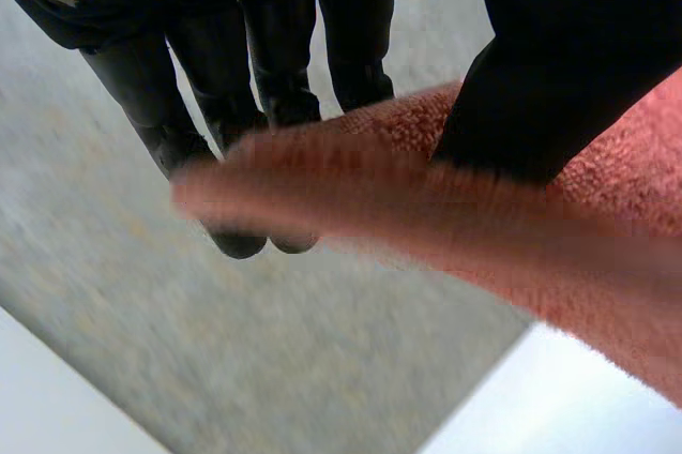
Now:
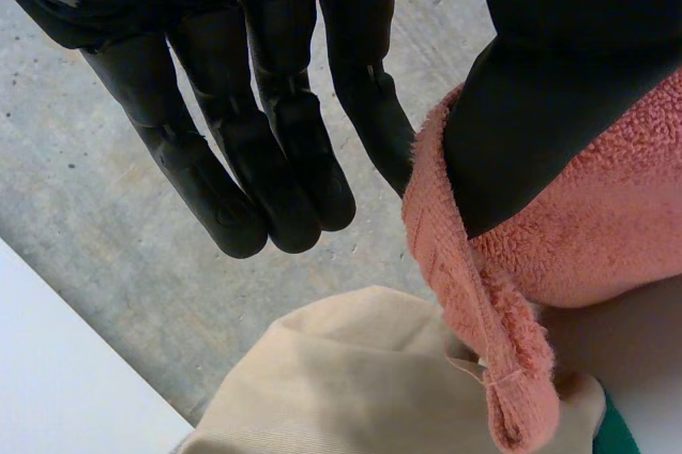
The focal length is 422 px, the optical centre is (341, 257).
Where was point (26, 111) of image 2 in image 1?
[115, 289]
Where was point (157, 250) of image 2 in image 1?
[223, 388]
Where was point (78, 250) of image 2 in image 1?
[159, 393]
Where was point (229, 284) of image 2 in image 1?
[281, 409]
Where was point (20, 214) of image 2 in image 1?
[112, 370]
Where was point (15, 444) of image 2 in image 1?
out of view
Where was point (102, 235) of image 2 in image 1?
[178, 380]
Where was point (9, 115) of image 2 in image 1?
[102, 293]
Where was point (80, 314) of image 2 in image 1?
[163, 444]
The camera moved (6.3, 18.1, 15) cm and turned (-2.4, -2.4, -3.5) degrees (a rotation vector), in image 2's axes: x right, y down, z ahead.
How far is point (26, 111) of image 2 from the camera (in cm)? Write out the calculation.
Match in image 1: (115, 289)
Lens distortion: small
With the camera's turn undone = (115, 289) rotated by (2.4, 2.4, 3.5) degrees = (137, 258)
Disparity in y = 258 - 111 = 147 px
Pixels from centre = 258 - 257 = 1 px
Depth = (focal length * move down - pixels from centre * move ahead) / disparity = (422 * 18.1 - 1 * 15) / 147 = (7638.2 - 15) / 147 = 7623.2 / 147 = 51.9 cm
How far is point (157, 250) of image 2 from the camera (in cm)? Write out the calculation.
Match in image 1: (223, 388)
Lens distortion: small
With the camera's turn undone = (223, 388) rotated by (2.4, 2.4, 3.5) degrees = (236, 361)
Disparity in y = 361 - 250 = 111 px
Pixels from centre = 361 - 257 = 104 px
Depth = (focal length * move down - pixels from centre * move ahead) / disparity = (422 * 18.1 - 104 * 15) / 111 = (7638.2 - 1560) / 111 = 6078.2 / 111 = 54.8 cm
